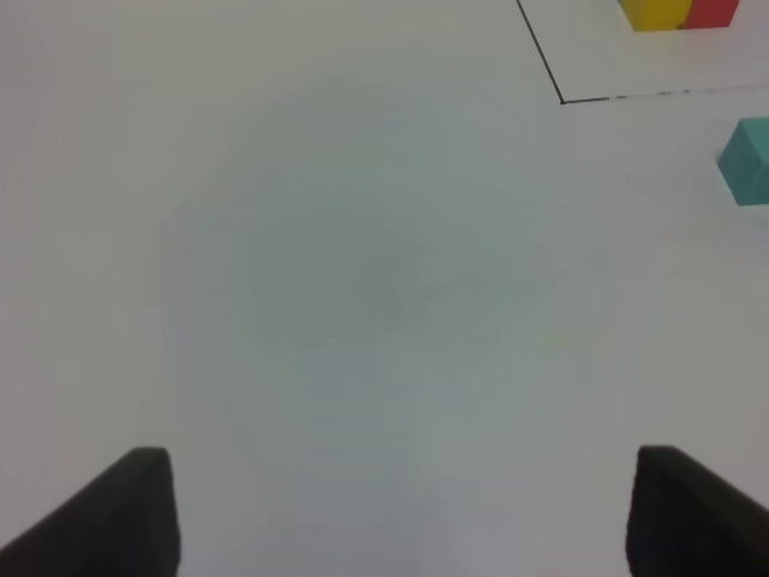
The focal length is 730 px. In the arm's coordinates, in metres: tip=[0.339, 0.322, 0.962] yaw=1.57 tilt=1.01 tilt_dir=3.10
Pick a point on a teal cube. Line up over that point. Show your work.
Teal cube: at (747, 160)
Where the gripper would land: below the picture
Error right in the picture ≈ 0.234 m
Error up in the picture ≈ 0.283 m
Picture right, in the arm's axes = (cos(yaw), sin(yaw)) = (cos(1.57), sin(1.57)) = (0.001, 1.000)
Picture up, in the arm's axes = (-sin(yaw), cos(yaw)) = (-1.000, 0.001)
Move = error right × picture right + error up × picture up = 0.234 × (0.001, 1.000) + 0.283 × (-1.000, 0.001) = (-0.283, 0.234) m
Goal = tip + move = (0.339, 0.322) + (-0.283, 0.234) = (0.056, 0.556) m
Distance to move = √((-0.283)² + 0.234²) = 0.367 m
Lined up to begin with (within 0.02 m)? 0.367 ≥ 0.02, so no
